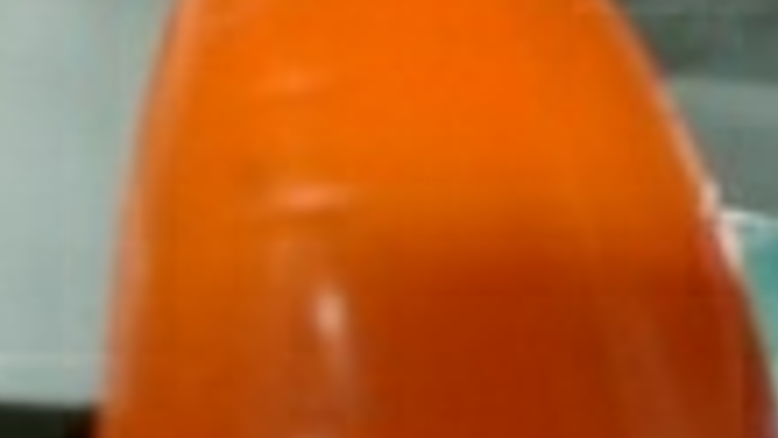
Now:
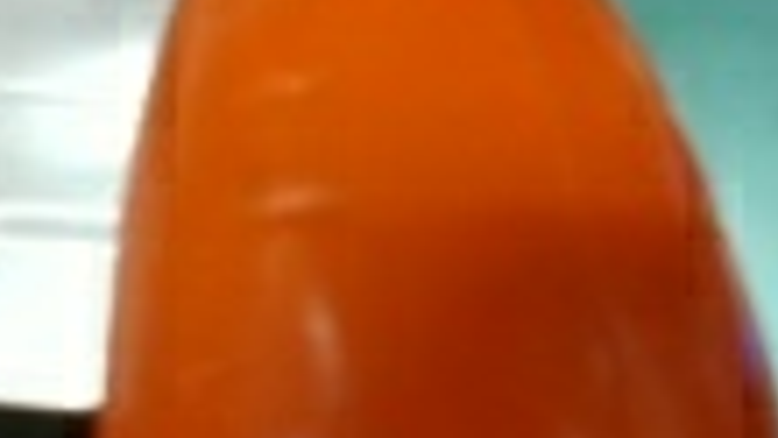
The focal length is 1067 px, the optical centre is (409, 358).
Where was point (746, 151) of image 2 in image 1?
out of view
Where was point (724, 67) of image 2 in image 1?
out of view
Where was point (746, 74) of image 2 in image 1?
out of view
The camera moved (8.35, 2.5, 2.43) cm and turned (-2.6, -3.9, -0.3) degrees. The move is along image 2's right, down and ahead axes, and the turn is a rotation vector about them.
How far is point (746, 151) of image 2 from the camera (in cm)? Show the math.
In image 1: out of view, so can't triangulate
Depth by eye ≈ 18.1 cm
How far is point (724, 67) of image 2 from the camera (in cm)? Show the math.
In image 1: out of view, so can't triangulate
Depth by eye ≈ 17.3 cm
